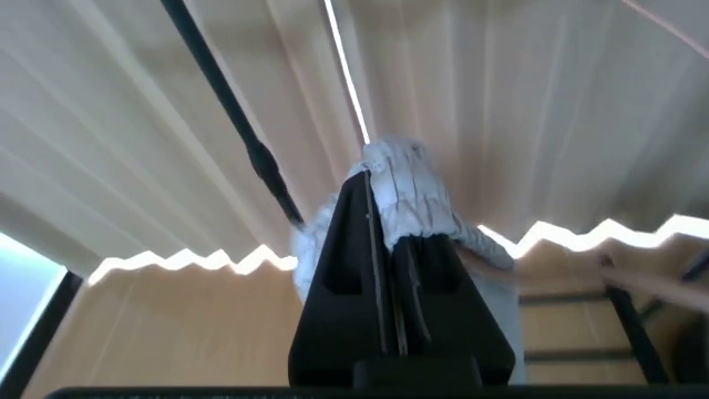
From this vantage point, how far off is point (150, 94)? In centimetres, please. Answer in JSON.

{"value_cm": 77.8}

At what distance from the camera does point (289, 126) appear? In centimetres, please. Answer in JSON.

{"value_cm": 84.7}

Need the closer of point (226, 225) and point (566, 323) to the camera. Answer in JSON.

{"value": "point (566, 323)"}

Is point (244, 290) farther from the camera than point (562, 323), or is it the other way around? Answer in JSON.

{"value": "point (244, 290)"}

How far is it from point (289, 126) over to point (34, 381)? In centimetres, please. Answer in JSON.

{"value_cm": 140.9}

